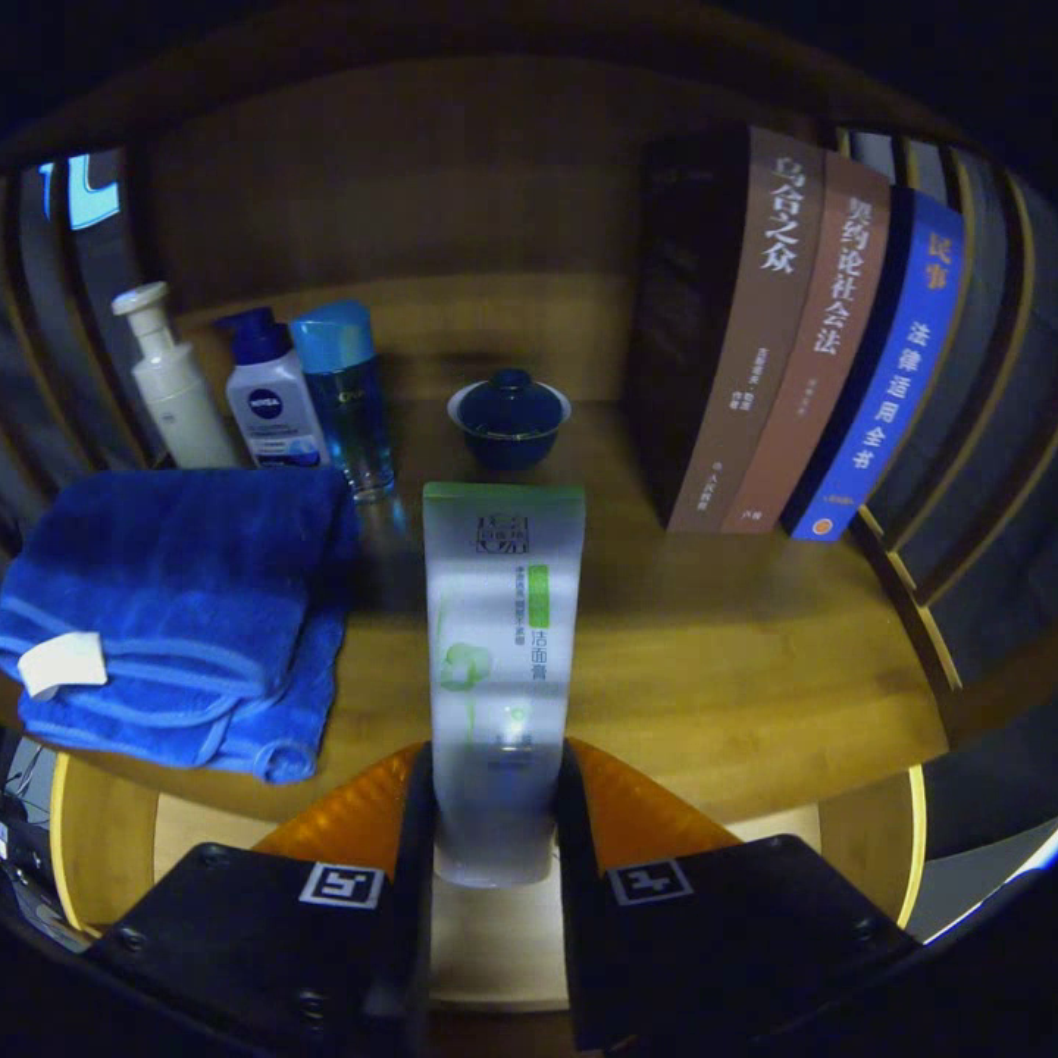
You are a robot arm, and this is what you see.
Query: If a photographer sorted just the white tube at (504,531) and the dark blue cap at (262,343) into near and far layers, would the white tube go in the foreground or the background?
Result: the foreground
Query: If a portrait-mode effect kept the foreground crisp and blurred the background, which of the white tube or the dark blue cap at (262,343) would end up blurrier?
Result: the dark blue cap
Query: If the white tube and the dark blue cap at (262,343) exchange spots in this image, where does the dark blue cap at (262,343) sit relative to the white tube, left or right?
Result: right
Query: After turning this image a quarter turn clockwise, is the white tube below or above the dark blue cap at (262,343)?
Result: below
